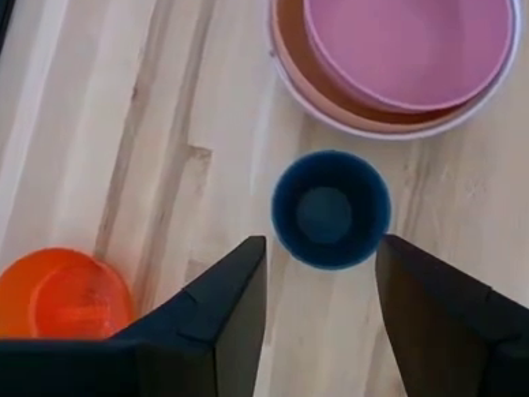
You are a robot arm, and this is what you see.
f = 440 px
**Can you work out the 3D position of the blue cup relative to the camera? Please use x right, y down, z forward and give the numbers in cm.**
(4.9, 2.5, 38.2)

